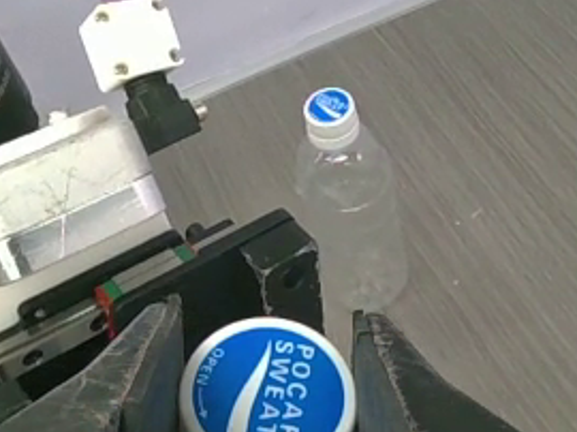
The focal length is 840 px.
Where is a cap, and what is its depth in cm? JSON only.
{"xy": [268, 390], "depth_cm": 13.2}
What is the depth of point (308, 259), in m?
0.240
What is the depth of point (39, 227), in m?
0.175
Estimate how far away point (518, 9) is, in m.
0.806
